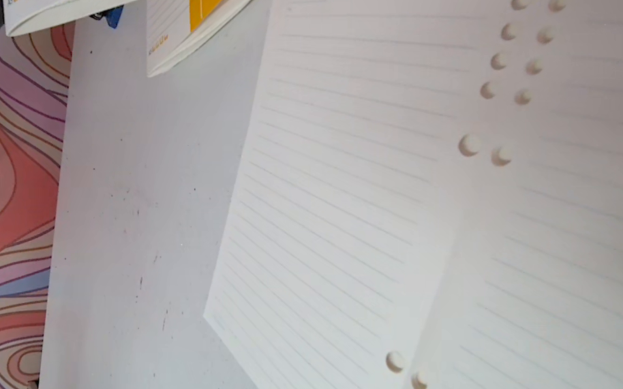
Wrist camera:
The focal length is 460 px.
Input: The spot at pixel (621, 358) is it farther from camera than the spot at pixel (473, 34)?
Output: no
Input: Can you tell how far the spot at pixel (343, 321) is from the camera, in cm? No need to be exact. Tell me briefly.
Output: About 23 cm.
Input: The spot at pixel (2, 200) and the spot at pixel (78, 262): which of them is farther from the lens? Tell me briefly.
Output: The spot at pixel (2, 200), I'd say.
